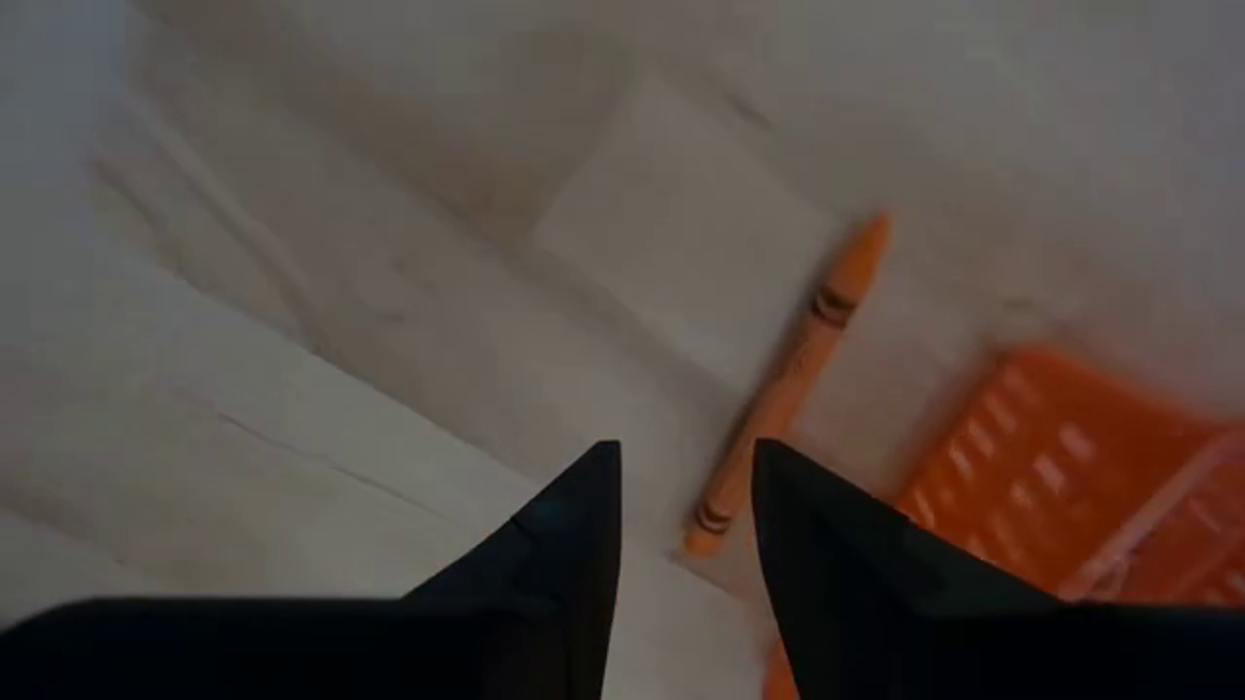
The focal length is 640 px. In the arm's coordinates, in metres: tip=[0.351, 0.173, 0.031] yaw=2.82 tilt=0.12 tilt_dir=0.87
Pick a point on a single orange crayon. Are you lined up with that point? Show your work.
Single orange crayon: at (788, 385)
Where the gripper would land: (682, 359)
Error right in the picture ~ 0.024 m
Error up in the picture ~ -0.005 m
Picture right, in the arm's axes = (cos(yaw), sin(yaw)) = (cos(2.82), sin(2.82)) = (-0.949, 0.316)
Picture up, in the arm's axes = (-sin(yaw), cos(yaw)) = (-0.316, -0.949)
Move = error right * picture right + error up * picture up = 0.024 * (-0.949, 0.316) + (-0.005) * (-0.316, -0.949) = (-0.021, 0.012) m
New position = tip + move = (0.351, 0.173) + (-0.021, 0.012) = (0.330, 0.185) m
Length of the move = sqrt((-0.021)**2 + 0.012**2) = 0.024 m
Lined up (within 0.02 m)? 0.024 >= 0.02, so no
